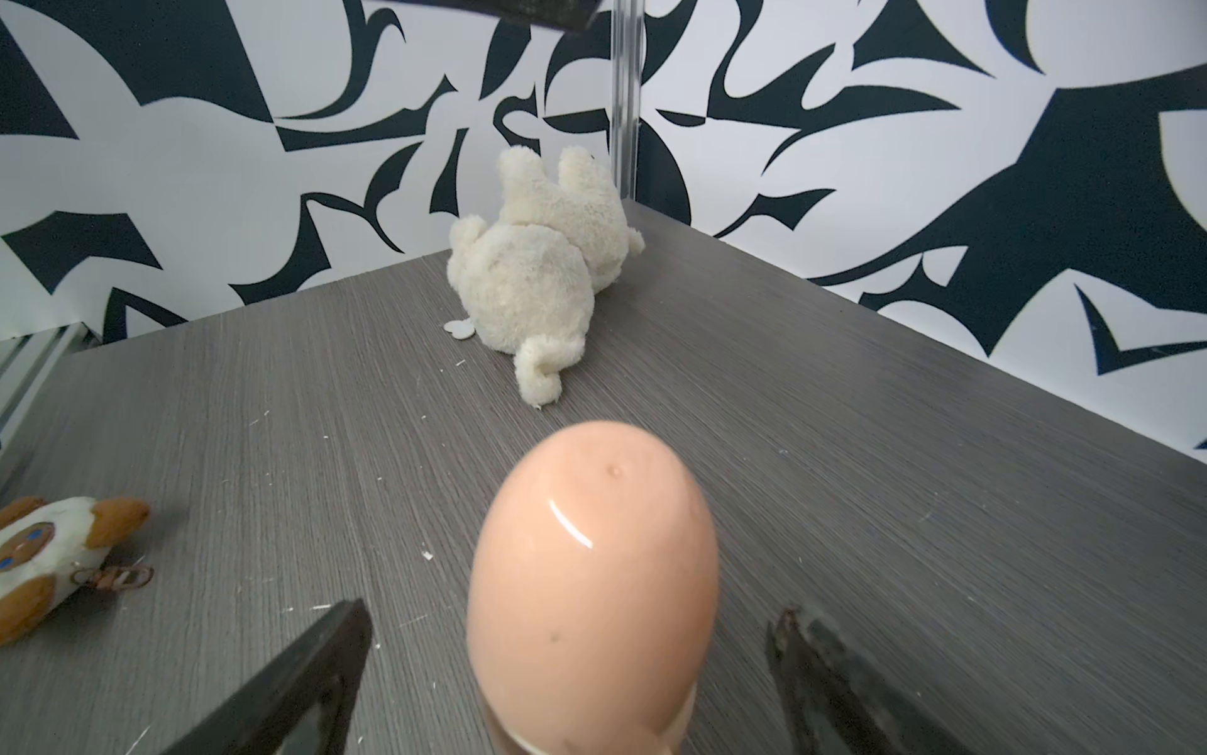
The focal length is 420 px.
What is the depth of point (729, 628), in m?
0.21
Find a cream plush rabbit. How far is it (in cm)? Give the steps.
Location: (535, 287)
Edge pixels: (459, 219), (595, 298)
Apparent size = sqrt((595 - 459)^2 + (298 - 219)^2) = 157 px
True size ≈ 12.8 cm
Depth = focal length * true size / apparent size = 420 * 12.8 / 157 = 34.2 cm
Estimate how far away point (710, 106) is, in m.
0.55
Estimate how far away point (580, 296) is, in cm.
34.5
